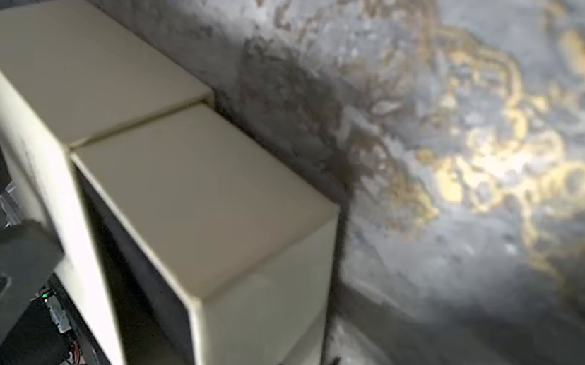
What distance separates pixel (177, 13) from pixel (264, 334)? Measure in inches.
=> 2.8 inches
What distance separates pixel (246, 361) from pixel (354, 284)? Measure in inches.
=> 1.0 inches
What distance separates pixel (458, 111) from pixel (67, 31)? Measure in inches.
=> 4.5 inches
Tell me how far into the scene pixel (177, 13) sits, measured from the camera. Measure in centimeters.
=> 11.1 centimeters
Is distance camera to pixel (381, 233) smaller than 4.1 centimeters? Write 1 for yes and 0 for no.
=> 0
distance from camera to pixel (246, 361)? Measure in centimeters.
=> 9.1 centimeters
